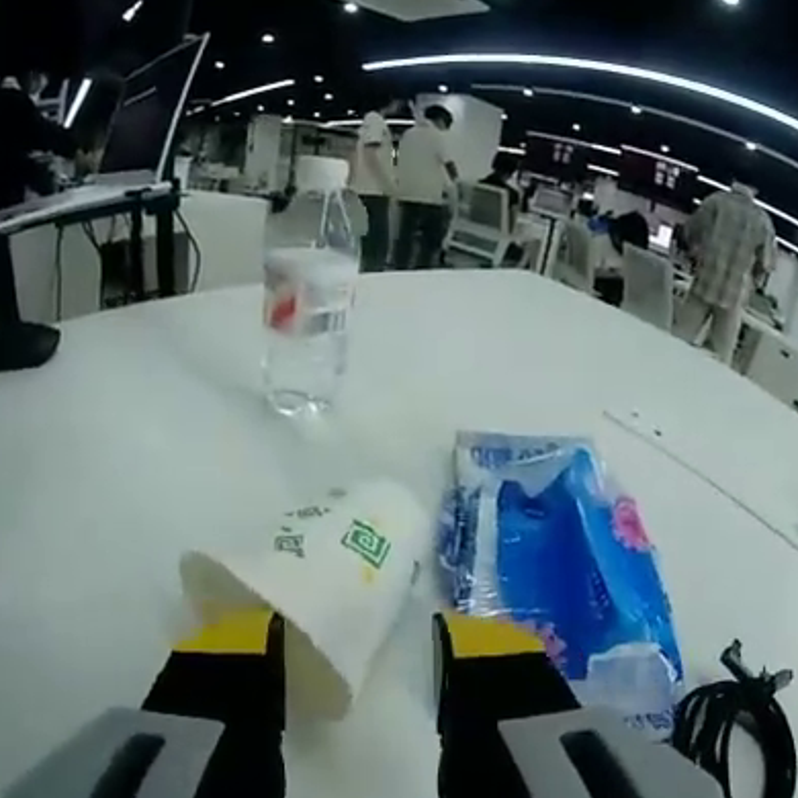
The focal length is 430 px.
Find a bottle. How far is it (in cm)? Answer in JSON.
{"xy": [312, 262], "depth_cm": 24.5}
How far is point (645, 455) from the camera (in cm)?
32.5
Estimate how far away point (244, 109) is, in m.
4.666
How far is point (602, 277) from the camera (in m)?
2.034
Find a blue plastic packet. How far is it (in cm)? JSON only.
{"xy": [547, 549], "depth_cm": 18.8}
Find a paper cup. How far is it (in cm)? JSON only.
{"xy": [338, 567], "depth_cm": 12.6}
